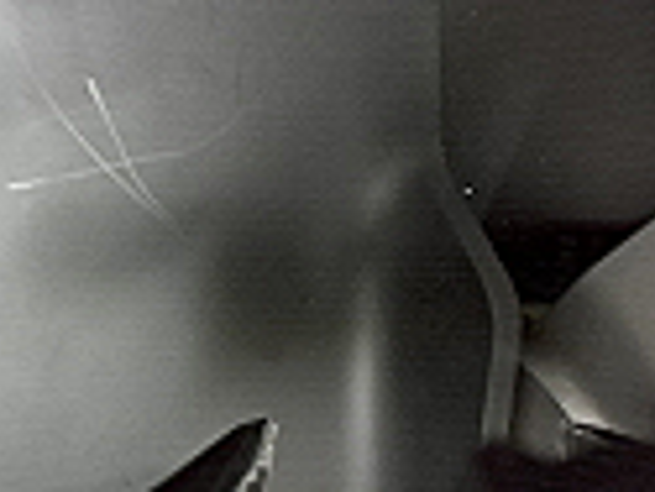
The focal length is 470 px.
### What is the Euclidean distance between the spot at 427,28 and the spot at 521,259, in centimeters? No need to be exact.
About 11 centimeters.

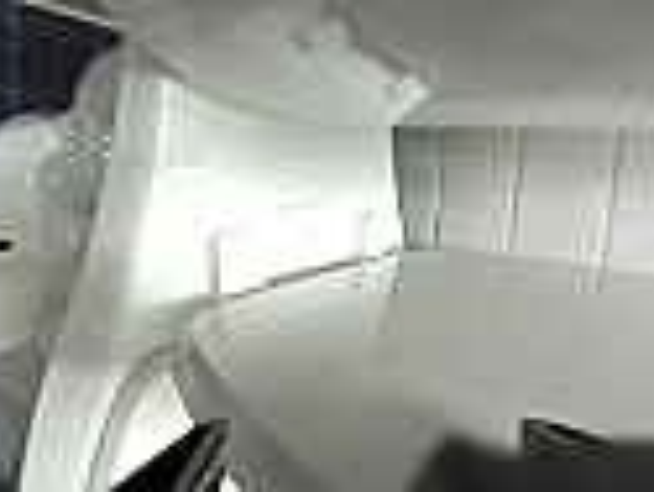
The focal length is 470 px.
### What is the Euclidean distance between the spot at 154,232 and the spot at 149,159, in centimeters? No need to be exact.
About 4 centimeters.

